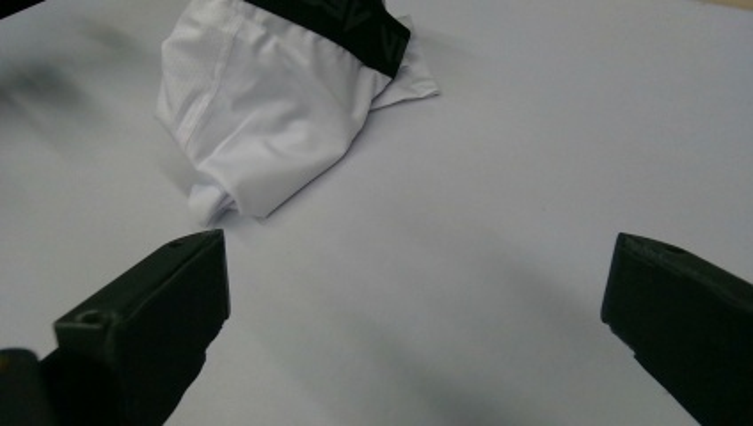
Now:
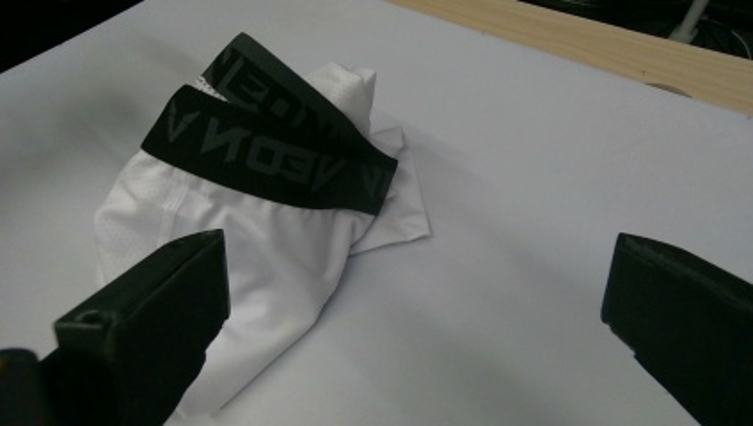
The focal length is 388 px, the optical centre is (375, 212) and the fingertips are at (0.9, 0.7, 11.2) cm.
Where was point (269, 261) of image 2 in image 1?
[308, 91]
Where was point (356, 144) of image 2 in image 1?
[378, 2]
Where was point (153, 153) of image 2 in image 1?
out of view
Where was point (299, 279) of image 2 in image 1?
[332, 110]
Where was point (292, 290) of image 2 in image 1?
[326, 120]
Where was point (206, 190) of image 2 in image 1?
[260, 18]
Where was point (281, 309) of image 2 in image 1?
[317, 137]
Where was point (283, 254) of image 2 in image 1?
[321, 81]
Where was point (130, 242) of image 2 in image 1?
[192, 69]
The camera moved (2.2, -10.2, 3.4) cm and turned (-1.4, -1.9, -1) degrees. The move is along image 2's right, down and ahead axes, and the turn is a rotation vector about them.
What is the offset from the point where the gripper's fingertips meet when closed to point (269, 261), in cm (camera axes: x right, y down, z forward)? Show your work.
Same point in image 1: (308, 91)
Lens distortion: small
Corrected for the turn = (308, 91) rotated by (1.4, 1.9, 1) degrees = (323, 80)
Shift in y = 80 - 261 = -181 px
Pixels from centre = 80 - 212 = -132 px
Depth = (focal length * move down - pixels from centre * move ahead) / shift = (388 * (-10.2) - (-132) * 3.4) / (-181) = (-3957.6 - (-448.8)) / (-181) = -3508.8 / (-181) = 19.4 cm
Right of the camera = (x - centre x) * depth / focal length = (269 - 375) * 19.4 / 388 = -5.3 cm
Down from the camera = (y - centre y) * depth / focal length = (261 - 212) * 19.4 / 388 = 2.4 cm
From the fingertips = (right, down, depth) - fingertips = (-5.3, 2.4, 19.4) - (0.9, 0.7, 11.2) = (-6.2, 1.7, 8.2) cm
Between the fingers? no
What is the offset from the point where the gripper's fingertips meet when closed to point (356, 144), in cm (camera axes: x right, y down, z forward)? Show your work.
Same point in image 1: (378, 2)
Lens distortion: small
Corrected for the turn = (378, 2) rotated by (1.4, 1.9, 1) degrees = (395, -10)
Shift in y = -10 - 144 = -154 px
Pixels from centre = -10 - 212 = -222 px
Depth = (focal length * move down - pixels from centre * move ahead) / shift = (388 * (-10.2) - (-222) * 3.4) / (-154) = (-3957.6 - (-754.8)) / (-154) = -3202.8 / (-154) = 20.8 cm
Right of the camera = (x - centre x) * depth / focal length = (356 - 375) * 20.8 / 388 = -1.0 cm
Down from the camera = (y - centre y) * depth / focal length = (144 - 212) * 20.8 / 388 = -3.6 cm
From the fingertips = (right, down, depth) - fingertips = (-1.0, -3.6, 20.8) - (0.9, 0.7, 11.2) = (-1.9, -4.3, 9.6) cm
Between the fingers? no
